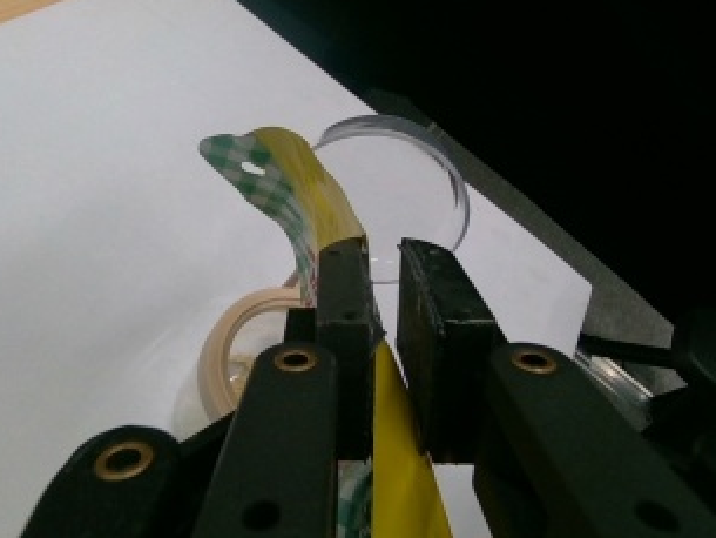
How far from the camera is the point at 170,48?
0.411 metres

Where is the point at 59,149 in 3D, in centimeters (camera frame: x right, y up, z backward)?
(-19.6, 7.9, -32.5)

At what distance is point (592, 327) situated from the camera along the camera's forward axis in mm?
1480

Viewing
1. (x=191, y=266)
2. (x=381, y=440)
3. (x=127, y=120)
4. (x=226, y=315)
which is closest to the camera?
(x=381, y=440)

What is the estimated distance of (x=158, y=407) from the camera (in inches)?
10.88

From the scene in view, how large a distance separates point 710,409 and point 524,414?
445mm

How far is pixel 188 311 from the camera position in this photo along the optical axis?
311mm

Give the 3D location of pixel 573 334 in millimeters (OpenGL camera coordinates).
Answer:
(188, -58, -453)

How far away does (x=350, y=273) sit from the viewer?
95mm

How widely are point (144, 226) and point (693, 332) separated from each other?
42.3cm

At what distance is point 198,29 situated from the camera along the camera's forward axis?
0.437 m

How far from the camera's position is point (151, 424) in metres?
0.271

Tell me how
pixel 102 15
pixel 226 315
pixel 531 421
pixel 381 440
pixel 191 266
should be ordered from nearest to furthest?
pixel 531 421, pixel 381 440, pixel 226 315, pixel 191 266, pixel 102 15

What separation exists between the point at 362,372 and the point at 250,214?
0.986 ft

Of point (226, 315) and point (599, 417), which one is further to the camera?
point (226, 315)

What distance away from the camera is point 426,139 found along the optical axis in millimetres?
195

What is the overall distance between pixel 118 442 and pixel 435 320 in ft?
0.157

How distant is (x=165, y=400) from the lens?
280mm

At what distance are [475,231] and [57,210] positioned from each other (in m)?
0.330

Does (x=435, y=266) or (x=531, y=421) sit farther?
(x=435, y=266)

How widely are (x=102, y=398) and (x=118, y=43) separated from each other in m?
0.280

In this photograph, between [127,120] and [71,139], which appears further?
[127,120]

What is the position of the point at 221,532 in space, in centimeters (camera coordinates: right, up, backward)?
(-1.3, -2.5, -4.7)
